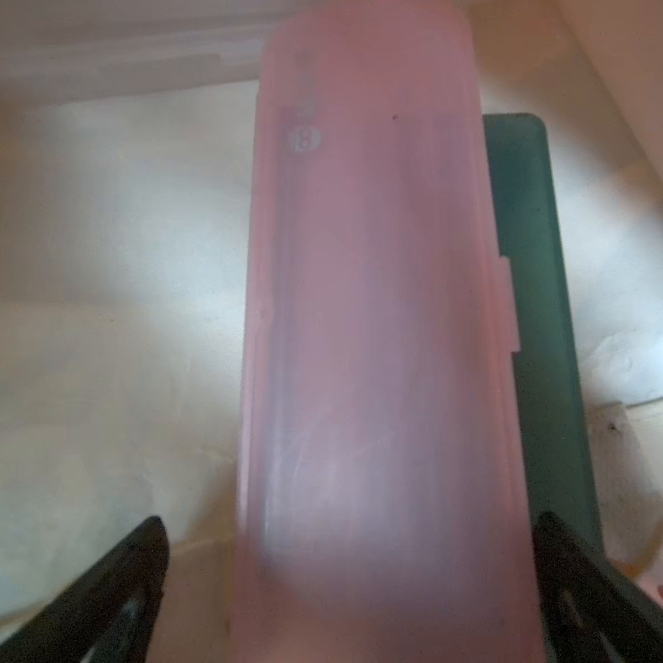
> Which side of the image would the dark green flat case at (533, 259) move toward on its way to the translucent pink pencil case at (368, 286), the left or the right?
left
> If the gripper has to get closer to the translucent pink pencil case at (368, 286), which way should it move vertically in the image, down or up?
up
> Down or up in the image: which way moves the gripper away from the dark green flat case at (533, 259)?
down
